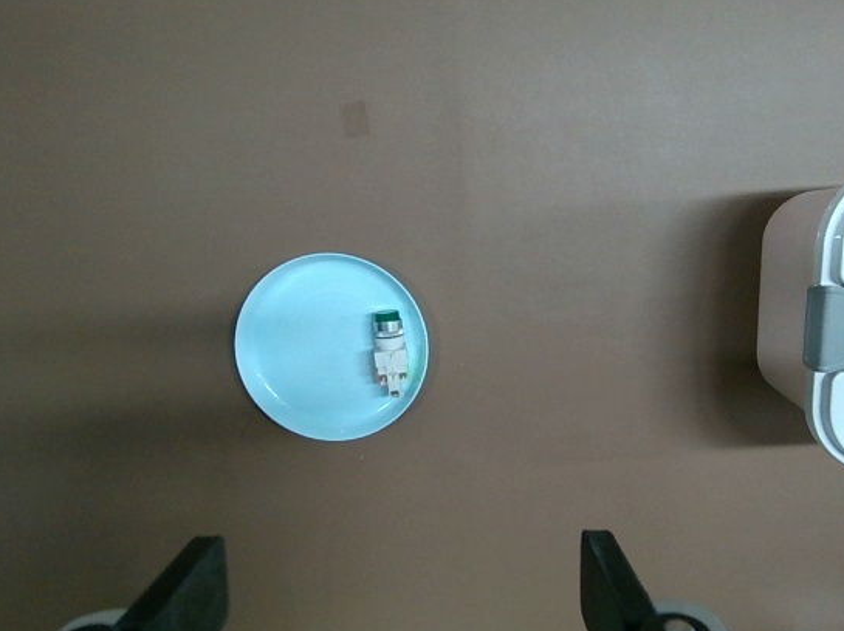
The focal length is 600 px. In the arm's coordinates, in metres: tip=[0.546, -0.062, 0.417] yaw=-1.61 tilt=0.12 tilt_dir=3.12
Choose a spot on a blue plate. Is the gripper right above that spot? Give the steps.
Blue plate: at (304, 341)
Where the gripper would land: (433, 296)
Offset right in the picture ≈ -0.126 m
Offset up in the picture ≈ -0.041 m
Picture right, in the arm's axes = (cos(yaw), sin(yaw)) = (cos(-1.61), sin(-1.61)) = (-0.039, -0.999)
Picture up, in the arm's axes = (-sin(yaw), cos(yaw)) = (0.999, -0.039)
Move = offset right × picture right + offset up × picture up = -0.126 × (-0.039, -0.999) + (-0.041) × (0.999, -0.039) = (-0.036, 0.127) m
Goal = tip + move = (0.546, -0.062) + (-0.036, 0.127) = (0.510, 0.065) m
Length of the move = √((-0.036)² + 0.127²) = 0.132 m
Lined up (within 0.02 m)? 0.132 ≥ 0.02, so no
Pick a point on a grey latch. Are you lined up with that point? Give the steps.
Grey latch: at (837, 306)
Where the gripper would land: (433, 296)
Offset right in the picture ≈ 0.295 m
Offset up in the picture ≈ 0.012 m
Picture right, in the arm's axes = (cos(yaw), sin(yaw)) = (cos(-1.61), sin(-1.61)) = (-0.039, -0.999)
Picture up, in the arm's axes = (-sin(yaw), cos(yaw)) = (0.999, -0.039)
Move = offset right × picture right + offset up × picture up = 0.295 × (-0.039, -0.999) + 0.012 × (0.999, -0.039) = (0.000, -0.295) m
Goal = tip + move = (0.546, -0.062) + (0.000, -0.295) = (0.546, -0.357) m
Length of the move = √(0.000² + (-0.295)²) = 0.295 m
Lined up (within 0.02 m)? 0.295 ≥ 0.02, so no
